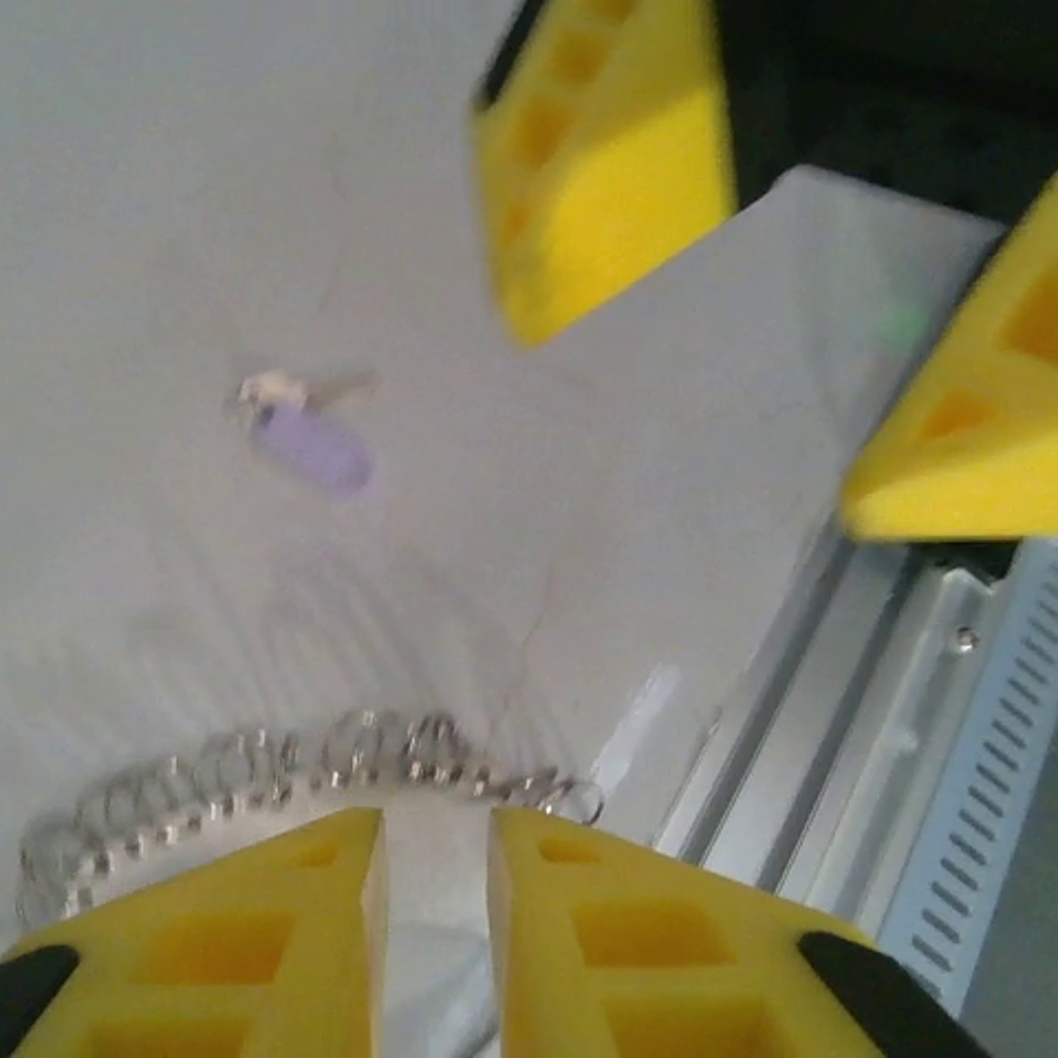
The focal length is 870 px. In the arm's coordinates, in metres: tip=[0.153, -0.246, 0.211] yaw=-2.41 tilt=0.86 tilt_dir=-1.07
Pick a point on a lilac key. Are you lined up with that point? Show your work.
Lilac key: pixel (318, 446)
Spot straight below the gripper: (278, 864)
Gap right in the image ≈ 0.006 m
Gap up in the image ≈ 0.143 m
Image right, in the arm's axes = (cos(yaw), sin(yaw)) = (cos(-2.41), sin(-2.41)) = (-0.744, -0.668)
Image up, in the arm's axes = (-sin(yaw), cos(yaw)) = (0.668, -0.744)
Move = gap right × image right + gap up × image up = 0.006 × (-0.744, -0.668) + 0.143 × (0.668, -0.744) = (0.091, -0.110) m
New position = tip + move = (0.153, -0.246) + (0.091, -0.110) = (0.244, -0.356) m
Distance to move = √(0.091² + (-0.110)²) = 0.143 m
Lined up (within 0.02 m)? 0.143 ≥ 0.02, so no
